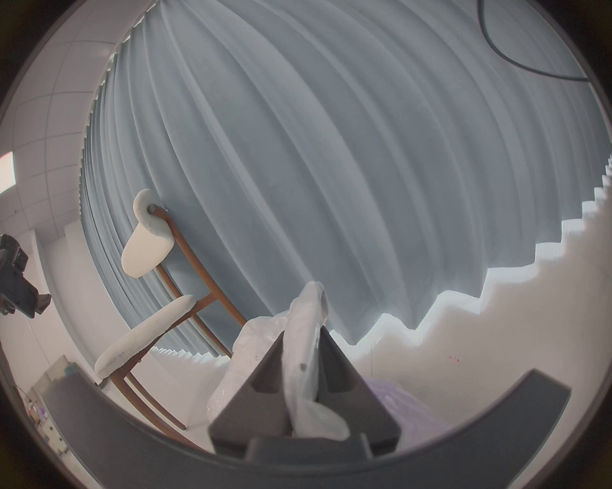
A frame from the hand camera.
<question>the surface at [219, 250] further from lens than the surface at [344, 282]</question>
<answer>yep</answer>
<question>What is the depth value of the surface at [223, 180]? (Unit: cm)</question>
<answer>Close to 44.7 cm.</answer>
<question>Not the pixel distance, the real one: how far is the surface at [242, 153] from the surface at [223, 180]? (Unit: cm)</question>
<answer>Estimated: 12.9 cm.</answer>
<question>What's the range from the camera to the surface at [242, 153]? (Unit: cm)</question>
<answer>Depth: 35.9 cm.</answer>
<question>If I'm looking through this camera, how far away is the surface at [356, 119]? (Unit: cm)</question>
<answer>29.7 cm.</answer>
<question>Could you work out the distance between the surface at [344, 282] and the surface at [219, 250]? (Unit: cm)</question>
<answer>About 43.5 cm.</answer>
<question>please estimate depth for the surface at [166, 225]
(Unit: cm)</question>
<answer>Somewhere near 42.7 cm.</answer>
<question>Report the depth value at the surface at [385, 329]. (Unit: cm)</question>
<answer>Roughly 47.7 cm.</answer>
